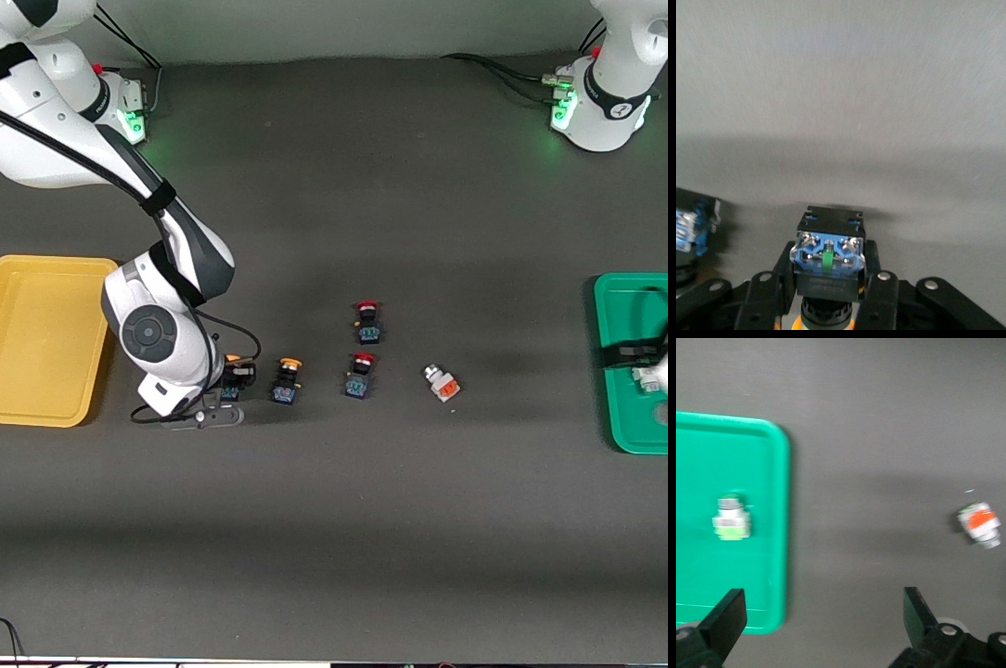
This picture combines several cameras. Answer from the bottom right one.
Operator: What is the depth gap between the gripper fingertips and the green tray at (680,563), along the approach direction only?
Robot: 0.253 meters.
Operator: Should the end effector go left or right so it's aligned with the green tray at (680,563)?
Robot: Left.
